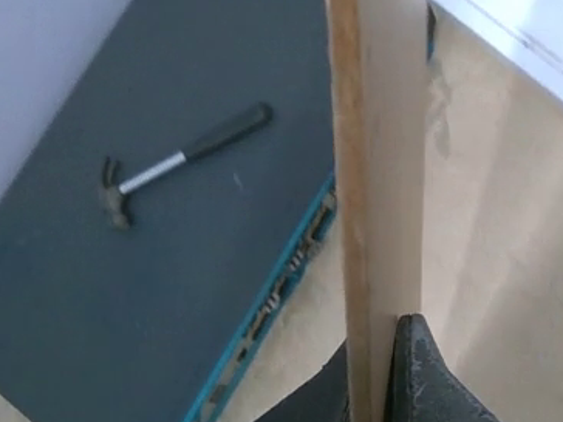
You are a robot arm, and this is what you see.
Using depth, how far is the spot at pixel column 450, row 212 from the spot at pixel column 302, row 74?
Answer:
17.2 centimeters
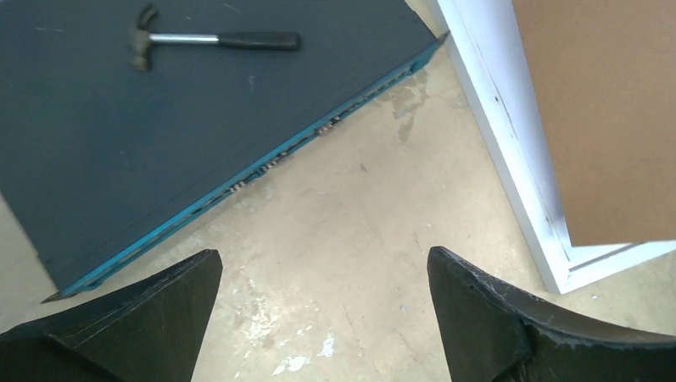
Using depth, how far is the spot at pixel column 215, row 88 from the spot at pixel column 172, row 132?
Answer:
6.0 centimeters
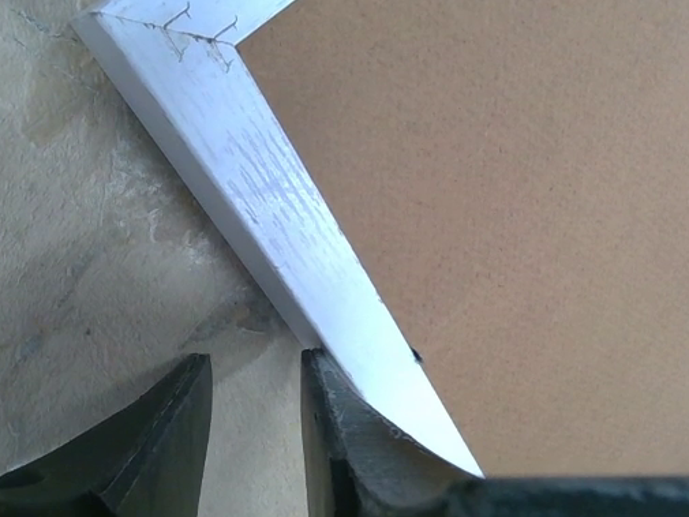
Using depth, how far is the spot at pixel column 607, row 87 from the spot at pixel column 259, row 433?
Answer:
14.2 centimeters
